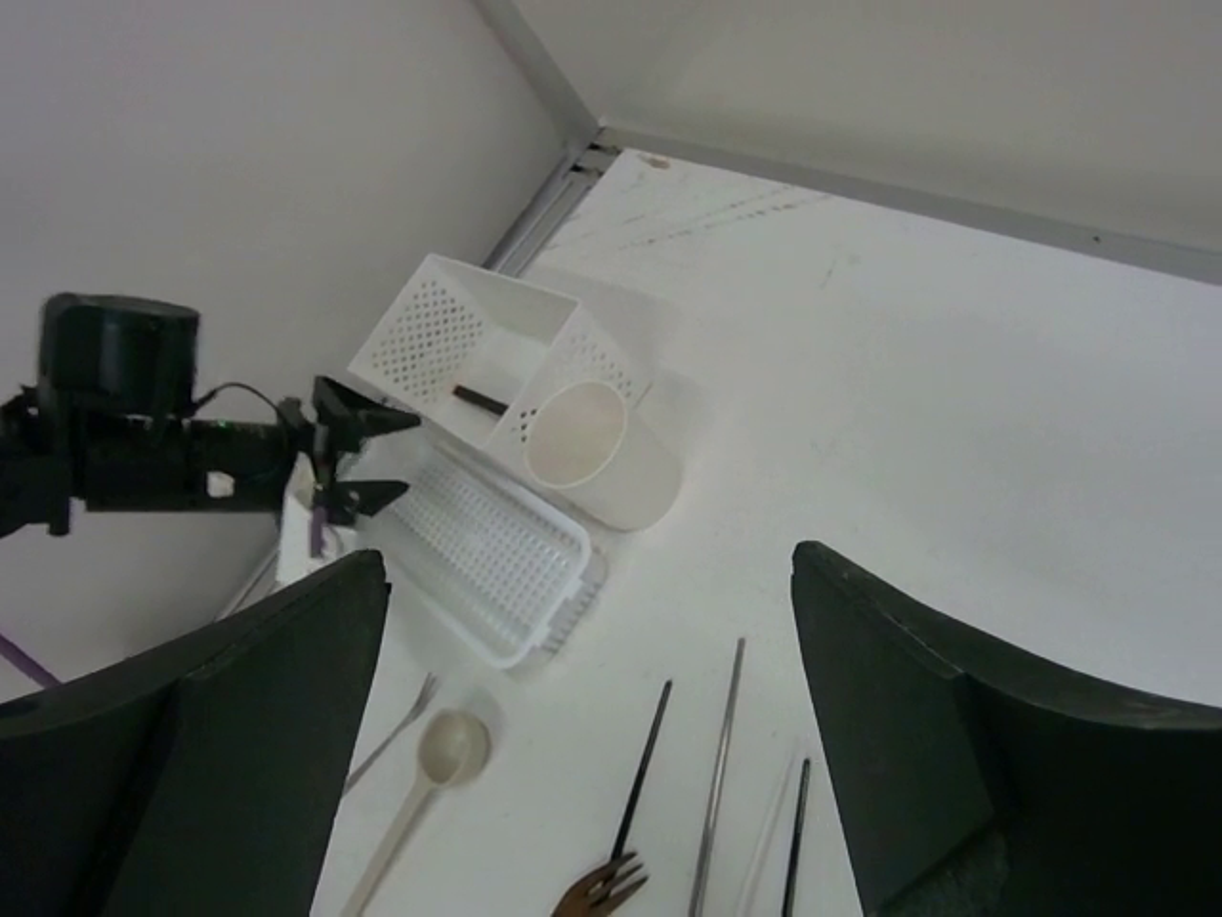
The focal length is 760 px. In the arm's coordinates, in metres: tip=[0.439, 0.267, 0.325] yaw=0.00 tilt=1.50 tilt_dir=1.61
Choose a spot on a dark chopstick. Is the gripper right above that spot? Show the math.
Dark chopstick: at (634, 797)
Going straight down, the gripper lands at: (901, 811)
Offset right in the picture: about -0.144 m
Offset up in the picture: about 0.022 m
Picture right, in the arm's axes = (cos(yaw), sin(yaw)) = (cos(0.00), sin(0.00)) = (1.000, 0.000)
Picture up, in the arm's axes = (-sin(yaw), cos(yaw)) = (0.000, 1.000)
Move = offset right * picture right + offset up * picture up = -0.144 * (1.000, 0.000) + 0.022 * (0.000, 1.000) = (-0.144, 0.022) m
Goal = tip + move = (0.439, 0.267) + (-0.144, 0.022) = (0.295, 0.289) m
Distance to move = sqrt((-0.144)^2 + 0.022^2) = 0.146 m
Lined up (within 0.02 m)? 0.146 >= 0.02, so no
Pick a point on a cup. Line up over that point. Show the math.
Cup: at (638, 467)
Going straight down, the gripper lands at: (901, 811)
Offset right in the picture: about -0.102 m
Offset up in the picture: about 0.197 m
Picture right, in the arm's axes = (cos(yaw), sin(yaw)) = (cos(0.00), sin(0.00)) = (1.000, 0.000)
Picture up, in the arm's axes = (-sin(yaw), cos(yaw)) = (0.000, 1.000)
Move = offset right * picture right + offset up * picture up = -0.102 * (1.000, 0.000) + 0.197 * (0.000, 1.000) = (-0.102, 0.197) m
Goal = tip + move = (0.439, 0.267) + (-0.102, 0.197) = (0.337, 0.464) m
Distance to move = sqrt((-0.102)^2 + 0.197^2) = 0.222 m
Already lined up (within 0.02 m)? 0.222 >= 0.02, so no
